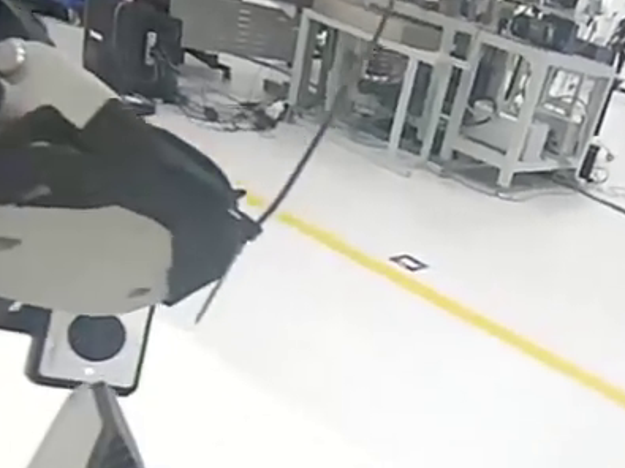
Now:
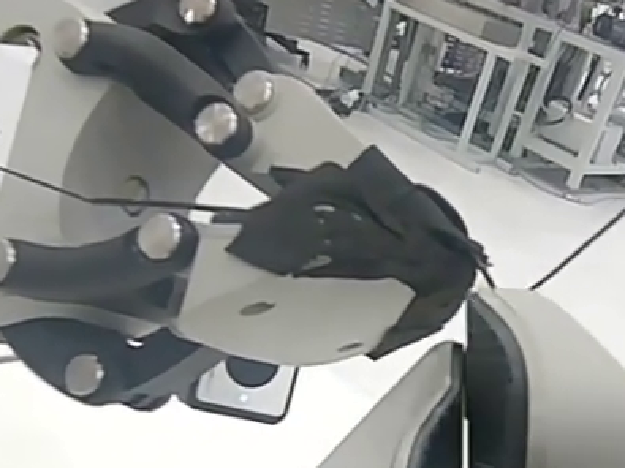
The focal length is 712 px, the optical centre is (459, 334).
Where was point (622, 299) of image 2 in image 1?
[556, 287]
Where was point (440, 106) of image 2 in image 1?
[368, 113]
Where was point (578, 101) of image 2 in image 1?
[503, 101]
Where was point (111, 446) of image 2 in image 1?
[1, 452]
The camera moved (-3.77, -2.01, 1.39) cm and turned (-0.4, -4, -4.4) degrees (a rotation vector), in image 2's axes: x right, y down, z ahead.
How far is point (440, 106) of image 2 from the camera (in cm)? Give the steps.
In image 1: (368, 113)
Lens distortion: small
Corrected for the turn = (368, 113) rotated by (0.4, 4, 4.4) degrees = (435, 104)
Shift in x = 435 - 440 = -5 px, too small to triangulate
Depth by eye: about 420.8 cm
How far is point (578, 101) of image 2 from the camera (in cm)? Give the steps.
In image 1: (503, 101)
Lens distortion: small
Corrected for the turn = (503, 101) rotated by (0.4, 4, 4.4) degrees = (571, 100)
Shift in x = 571 - 578 = -7 px, too small to triangulate
Depth by eye: about 404.7 cm
